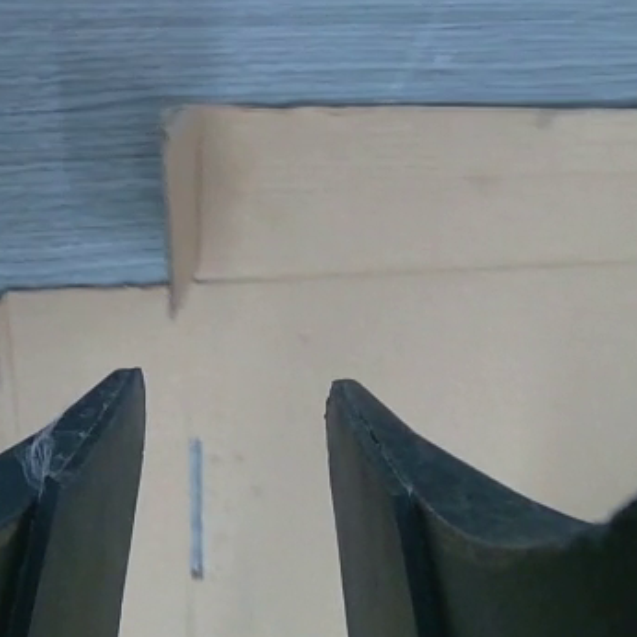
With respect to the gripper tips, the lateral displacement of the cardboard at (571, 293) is 134 mm to the right.
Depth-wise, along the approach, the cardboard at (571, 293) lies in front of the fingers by 101 mm.
